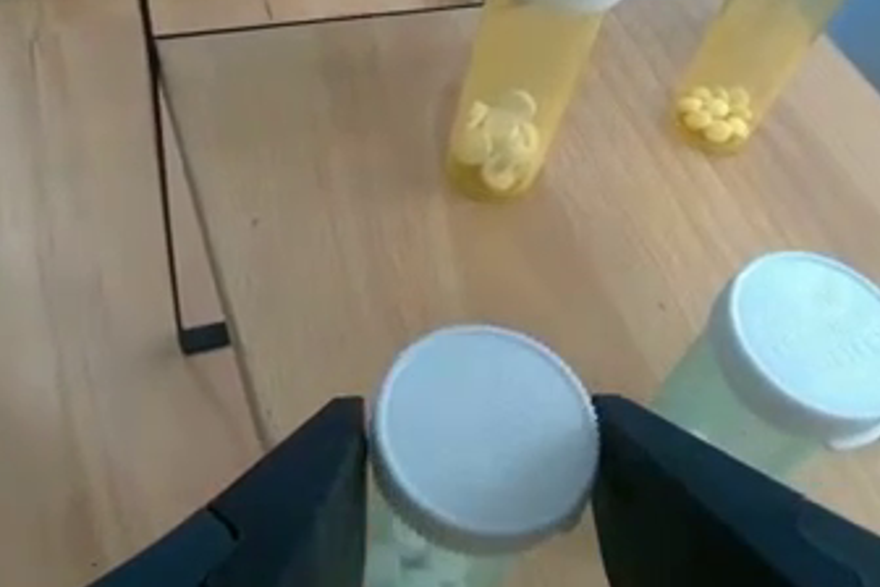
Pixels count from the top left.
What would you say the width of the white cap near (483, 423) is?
2.6 cm
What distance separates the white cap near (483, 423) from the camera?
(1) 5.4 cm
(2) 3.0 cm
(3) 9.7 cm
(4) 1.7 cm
(3)
